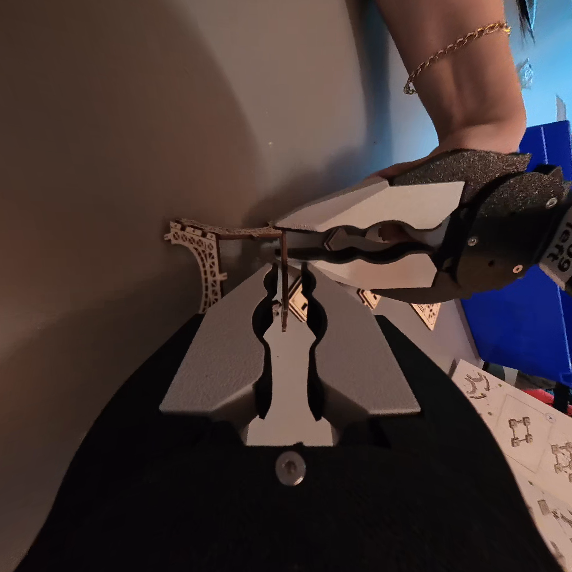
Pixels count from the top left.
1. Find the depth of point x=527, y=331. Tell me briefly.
Roughly 32.2 centimetres.
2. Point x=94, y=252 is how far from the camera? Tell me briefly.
Point x=94, y=252 sits about 11.8 centimetres away.
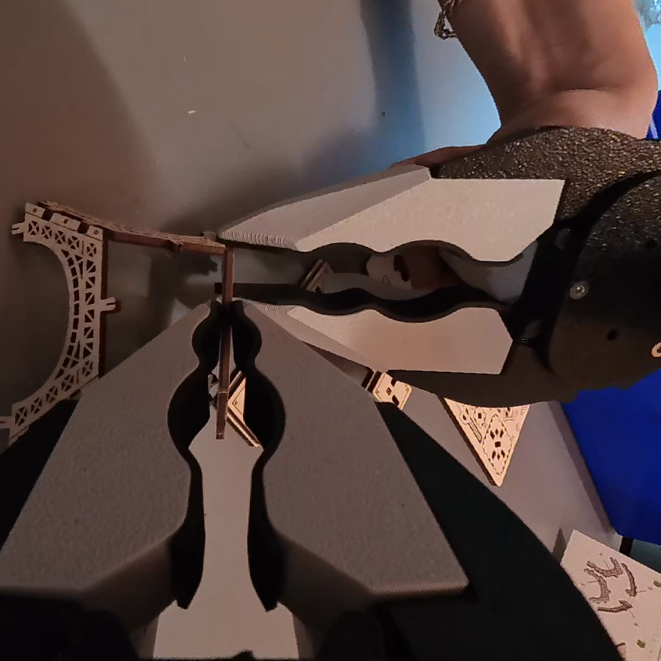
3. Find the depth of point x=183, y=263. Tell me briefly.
Roughly 17.2 centimetres.
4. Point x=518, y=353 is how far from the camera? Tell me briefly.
Point x=518, y=353 sits about 19.0 centimetres away.
